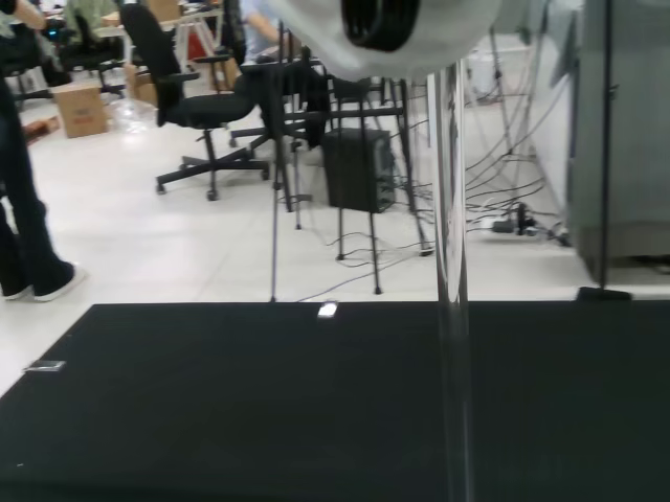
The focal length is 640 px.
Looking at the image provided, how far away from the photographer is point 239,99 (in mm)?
3199

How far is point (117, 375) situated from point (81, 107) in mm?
4575

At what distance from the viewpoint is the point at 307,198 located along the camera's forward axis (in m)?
3.214

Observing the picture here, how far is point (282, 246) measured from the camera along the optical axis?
2782 mm

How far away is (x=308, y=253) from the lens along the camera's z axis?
2.698m

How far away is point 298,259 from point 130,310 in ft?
5.820

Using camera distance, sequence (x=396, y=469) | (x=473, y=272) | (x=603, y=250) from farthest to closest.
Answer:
1. (x=473, y=272)
2. (x=603, y=250)
3. (x=396, y=469)

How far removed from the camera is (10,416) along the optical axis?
69.4cm

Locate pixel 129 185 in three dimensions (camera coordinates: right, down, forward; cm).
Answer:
(-119.3, -38.1, 367.2)

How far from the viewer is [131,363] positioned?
765 mm

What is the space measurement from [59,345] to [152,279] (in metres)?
1.810

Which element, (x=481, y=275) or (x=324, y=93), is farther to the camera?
(x=324, y=93)

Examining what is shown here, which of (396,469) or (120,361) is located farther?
(120,361)

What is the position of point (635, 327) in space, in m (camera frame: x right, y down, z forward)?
(0.339, 0.087, 0.735)

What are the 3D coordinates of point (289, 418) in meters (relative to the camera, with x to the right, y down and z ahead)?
(-0.049, 0.169, 0.646)

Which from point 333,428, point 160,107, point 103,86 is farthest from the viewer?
point 103,86

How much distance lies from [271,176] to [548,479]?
3148mm

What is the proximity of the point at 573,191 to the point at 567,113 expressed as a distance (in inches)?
13.74

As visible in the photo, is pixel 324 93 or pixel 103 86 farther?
pixel 103 86

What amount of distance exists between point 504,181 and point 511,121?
1.764ft

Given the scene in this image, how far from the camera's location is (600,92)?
6.313ft

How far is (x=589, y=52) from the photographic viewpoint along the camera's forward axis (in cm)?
190.5

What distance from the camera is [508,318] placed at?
77.8 cm
